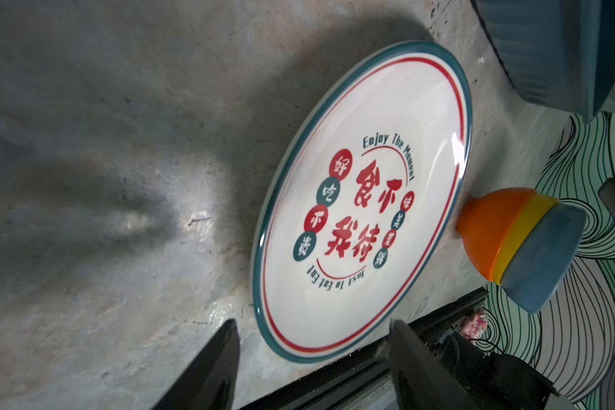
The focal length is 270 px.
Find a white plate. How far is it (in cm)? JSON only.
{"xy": [363, 199], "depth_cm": 17.9}
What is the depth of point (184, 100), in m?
0.10
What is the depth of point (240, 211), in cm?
12.7
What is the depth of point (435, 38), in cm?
17.8
